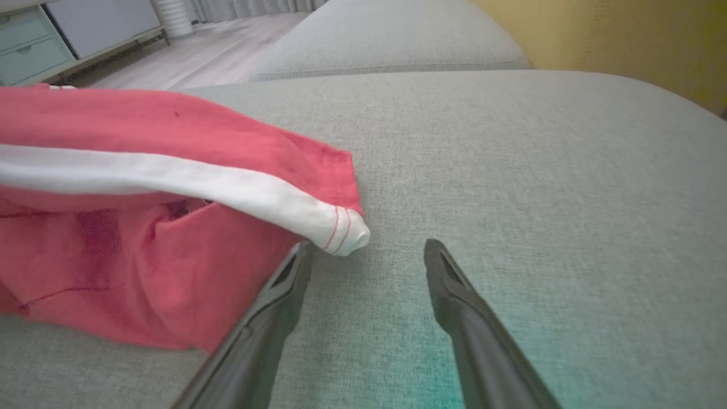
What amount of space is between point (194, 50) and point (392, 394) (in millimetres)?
2885

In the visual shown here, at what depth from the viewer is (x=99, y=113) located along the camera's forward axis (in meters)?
0.125

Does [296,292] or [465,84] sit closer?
[296,292]

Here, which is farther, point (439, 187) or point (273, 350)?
point (439, 187)

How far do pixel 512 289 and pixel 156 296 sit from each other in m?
0.148

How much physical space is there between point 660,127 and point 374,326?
11.50 inches

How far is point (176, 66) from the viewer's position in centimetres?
188.8

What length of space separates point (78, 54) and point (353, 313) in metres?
2.652

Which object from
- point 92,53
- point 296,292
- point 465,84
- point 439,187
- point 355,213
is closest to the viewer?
point 296,292

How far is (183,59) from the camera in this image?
2.005 metres

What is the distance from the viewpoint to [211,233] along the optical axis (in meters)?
0.103

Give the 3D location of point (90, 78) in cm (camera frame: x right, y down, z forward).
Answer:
(-199.2, -108.7, 193.4)

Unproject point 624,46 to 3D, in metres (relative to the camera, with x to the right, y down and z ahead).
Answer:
(0.389, -0.271, 0.396)

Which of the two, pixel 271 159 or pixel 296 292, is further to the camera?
pixel 271 159

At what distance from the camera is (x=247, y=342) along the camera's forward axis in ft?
0.219

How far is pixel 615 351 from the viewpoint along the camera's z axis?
11.1 cm

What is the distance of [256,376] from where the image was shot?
0.063 metres

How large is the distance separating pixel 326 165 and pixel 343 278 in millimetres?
69

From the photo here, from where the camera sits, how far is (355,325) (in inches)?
5.00

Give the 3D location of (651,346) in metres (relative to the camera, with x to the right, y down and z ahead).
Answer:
(0.119, 0.050, 0.110)

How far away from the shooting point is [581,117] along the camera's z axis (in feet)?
0.767

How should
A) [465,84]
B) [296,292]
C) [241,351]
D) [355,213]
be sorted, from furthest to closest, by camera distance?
1. [465,84]
2. [355,213]
3. [296,292]
4. [241,351]

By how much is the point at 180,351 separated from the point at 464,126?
0.776ft
